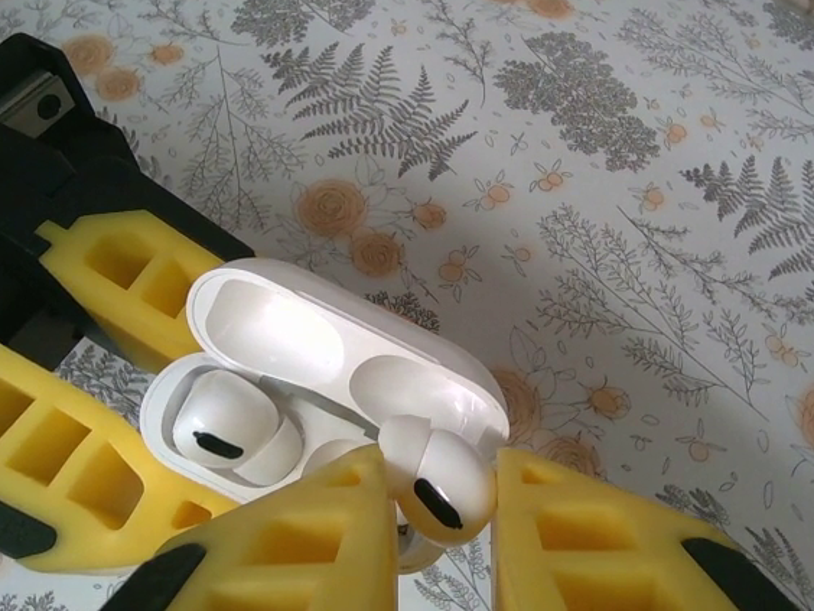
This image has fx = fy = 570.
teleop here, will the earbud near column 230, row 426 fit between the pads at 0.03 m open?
yep

